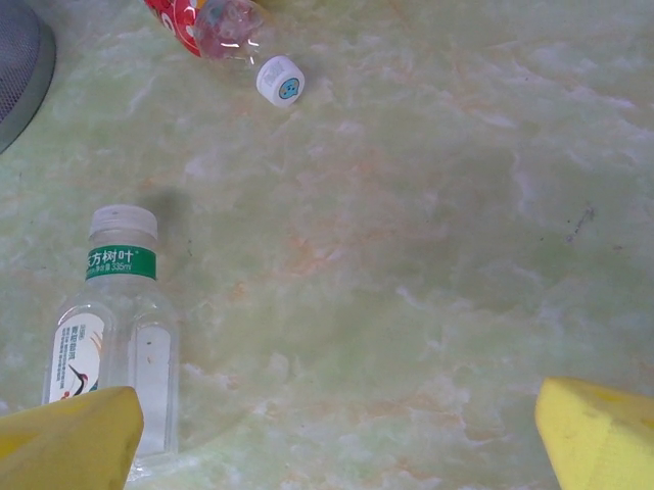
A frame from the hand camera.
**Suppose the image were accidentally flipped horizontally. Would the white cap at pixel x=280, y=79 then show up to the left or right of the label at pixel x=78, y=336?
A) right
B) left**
B) left

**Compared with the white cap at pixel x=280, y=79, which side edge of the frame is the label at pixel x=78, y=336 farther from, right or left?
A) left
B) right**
B) right

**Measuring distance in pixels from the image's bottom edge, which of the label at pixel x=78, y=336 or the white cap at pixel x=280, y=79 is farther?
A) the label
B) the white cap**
B) the white cap

